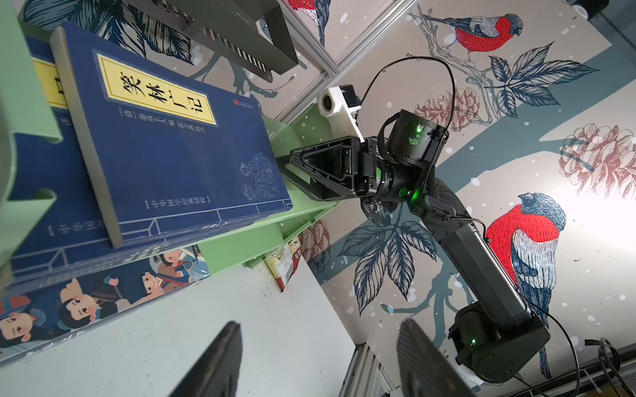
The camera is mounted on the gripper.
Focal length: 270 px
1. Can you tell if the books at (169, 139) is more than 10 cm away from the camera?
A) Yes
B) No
A
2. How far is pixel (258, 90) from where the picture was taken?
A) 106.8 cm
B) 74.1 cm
B
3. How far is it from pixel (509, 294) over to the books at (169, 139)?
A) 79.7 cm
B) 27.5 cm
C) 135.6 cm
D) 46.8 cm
D
